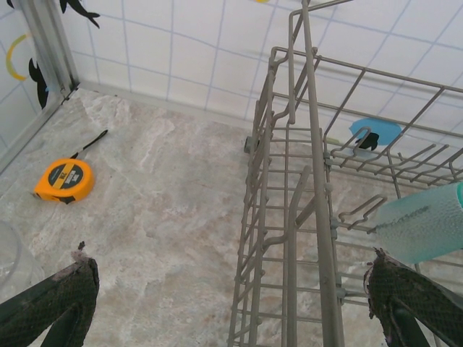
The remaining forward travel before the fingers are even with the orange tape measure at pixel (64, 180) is 24.3 cm.
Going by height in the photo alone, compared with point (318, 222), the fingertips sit lower.
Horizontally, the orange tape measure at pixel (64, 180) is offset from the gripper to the left.
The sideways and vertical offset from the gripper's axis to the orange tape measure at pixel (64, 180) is 21.4 cm left and 9.8 cm down.
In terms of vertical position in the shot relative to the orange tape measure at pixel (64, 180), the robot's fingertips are further down.
